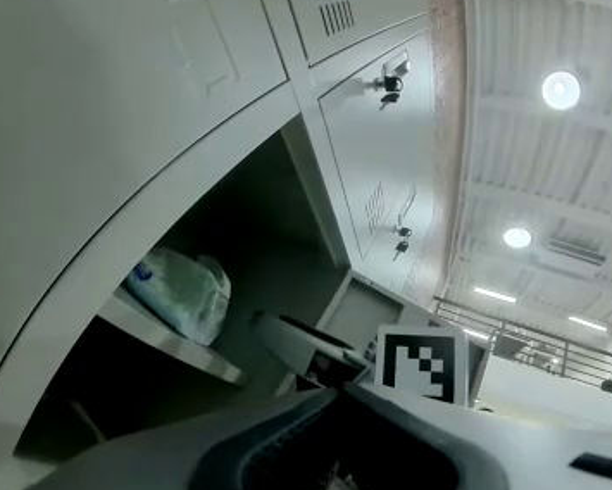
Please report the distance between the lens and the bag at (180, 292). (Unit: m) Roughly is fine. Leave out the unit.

0.30

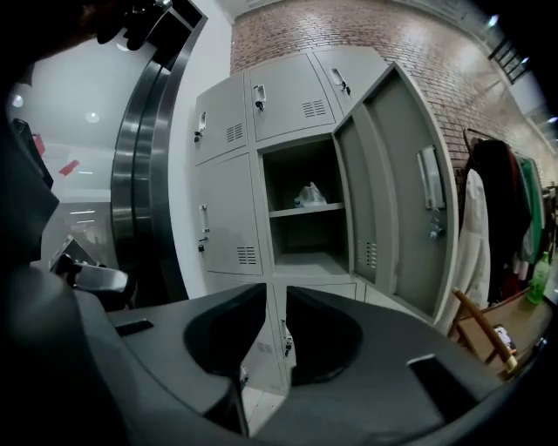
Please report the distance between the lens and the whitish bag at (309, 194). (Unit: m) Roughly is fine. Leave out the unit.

0.45

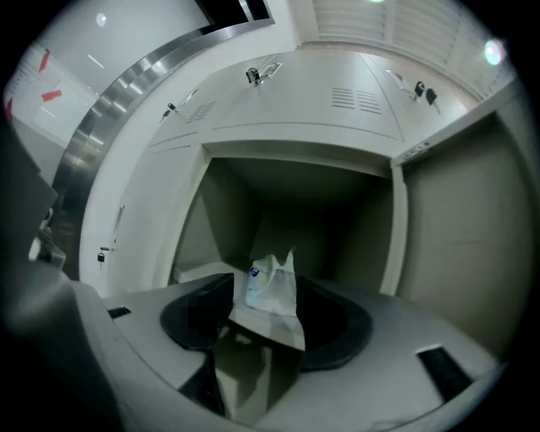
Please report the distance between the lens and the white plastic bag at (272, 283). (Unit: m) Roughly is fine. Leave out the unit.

0.18

